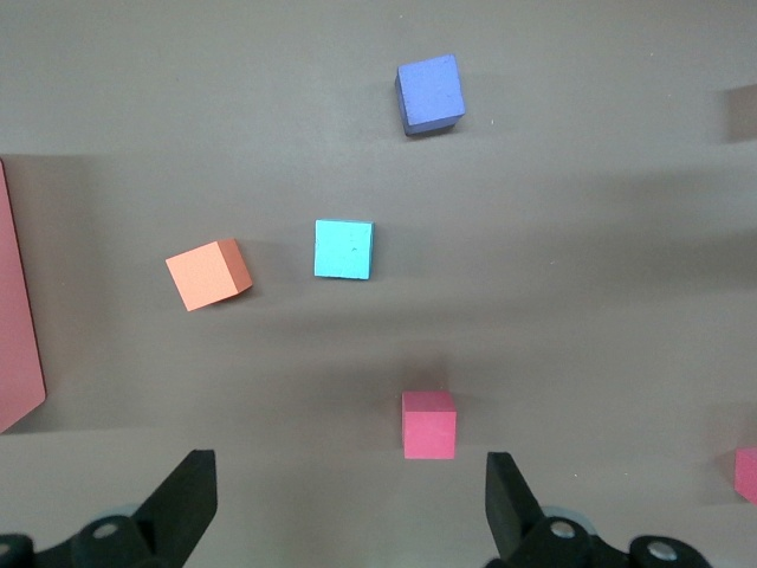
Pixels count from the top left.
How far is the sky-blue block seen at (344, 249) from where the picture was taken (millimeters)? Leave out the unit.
482
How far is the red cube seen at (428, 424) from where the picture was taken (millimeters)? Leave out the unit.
519
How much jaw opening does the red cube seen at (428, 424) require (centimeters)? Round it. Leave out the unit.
6
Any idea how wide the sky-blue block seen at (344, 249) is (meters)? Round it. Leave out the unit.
0.06
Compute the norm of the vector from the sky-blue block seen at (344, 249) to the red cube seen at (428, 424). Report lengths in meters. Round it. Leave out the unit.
0.22
